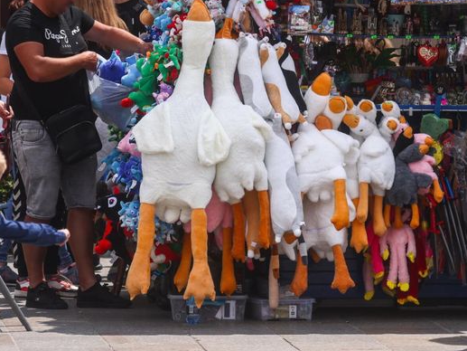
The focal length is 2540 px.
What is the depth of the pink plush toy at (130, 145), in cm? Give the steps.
Edges: (130, 130), (140, 156)
Real size: about 14.3 cm
Apparent size = sqrt((140 - 130)^2 + (156 - 130)^2) = 28 px
Distance from the camera = focal length * real size / apparent size = 2540 * 14.3 / 28 = 1297.2 cm
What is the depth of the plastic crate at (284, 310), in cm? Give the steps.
Edges: (246, 308), (313, 310)
Real size: about 35.6 cm
Apparent size = sqrt((313 - 246)^2 + (310 - 308)^2) = 67 px
Distance from the camera = focal length * real size / apparent size = 2540 * 35.6 / 67 = 1349.6 cm
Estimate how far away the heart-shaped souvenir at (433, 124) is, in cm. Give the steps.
Edges: (421, 117), (450, 128)
Real size: about 16.1 cm
Apparent size = sqrt((450 - 421)^2 + (128 - 117)^2) = 31 px
Distance from the camera = focal length * real size / apparent size = 2540 * 16.1 / 31 = 1319.2 cm
